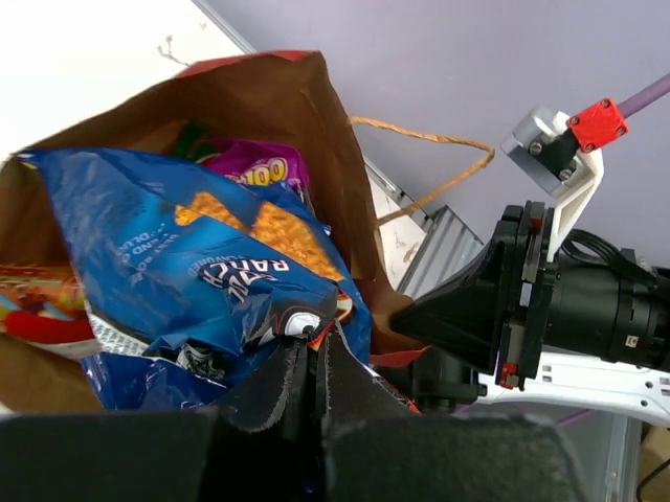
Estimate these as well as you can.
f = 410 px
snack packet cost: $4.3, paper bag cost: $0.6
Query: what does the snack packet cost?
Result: $4.3
Query: How far does the surface at (32,340) lie from the point of view of this shot (millimeters)? No need to be exact.
Result: 229 mm.
Query: What's the camera depth reading for the surface at (404,198) (millimeters)? No need to be exact.
Result: 687 mm.
Query: The surface at (130,311) — depth (millimeters)? No need to be exact.
Result: 161 mm.
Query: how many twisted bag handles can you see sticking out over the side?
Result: just one
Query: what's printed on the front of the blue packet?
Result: orange-brown crackers and white lettering
Query: What is the distance between the surface at (509,70) and the spot located at (37,303), measured point to point (millimeters)? No need to be exact.
Result: 518 mm.
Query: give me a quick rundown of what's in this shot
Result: A dark gripper is at a blue snack packet in a brown paper bag with other colorful packets, and a second black gripper arm is on the right.
